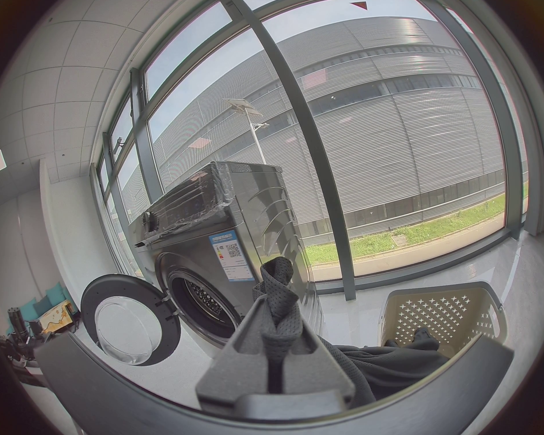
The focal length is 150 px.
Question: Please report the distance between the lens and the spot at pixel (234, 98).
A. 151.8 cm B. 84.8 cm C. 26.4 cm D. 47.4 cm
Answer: B. 84.8 cm

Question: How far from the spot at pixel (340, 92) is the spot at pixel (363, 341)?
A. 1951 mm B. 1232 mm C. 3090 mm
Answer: B. 1232 mm

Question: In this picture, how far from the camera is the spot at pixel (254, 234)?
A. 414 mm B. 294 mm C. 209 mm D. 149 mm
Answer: B. 294 mm

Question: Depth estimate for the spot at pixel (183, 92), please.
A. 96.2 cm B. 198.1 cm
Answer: A. 96.2 cm

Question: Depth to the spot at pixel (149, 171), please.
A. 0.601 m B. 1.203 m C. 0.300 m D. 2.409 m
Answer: B. 1.203 m

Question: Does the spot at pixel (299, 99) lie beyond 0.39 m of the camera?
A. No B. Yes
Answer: B. Yes

